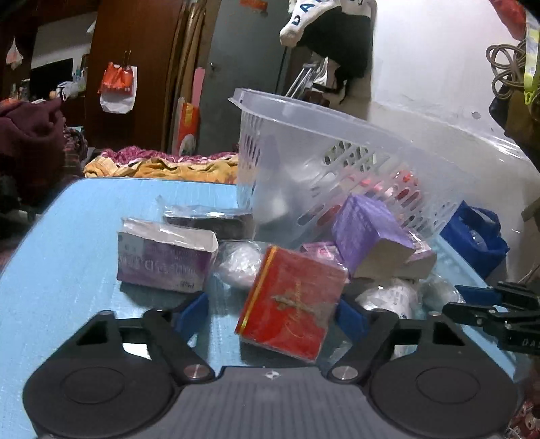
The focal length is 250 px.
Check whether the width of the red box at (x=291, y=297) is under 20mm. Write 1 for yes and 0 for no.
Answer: 0
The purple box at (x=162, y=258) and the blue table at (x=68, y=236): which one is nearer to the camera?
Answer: the purple box
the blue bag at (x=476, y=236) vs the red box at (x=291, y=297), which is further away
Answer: the blue bag
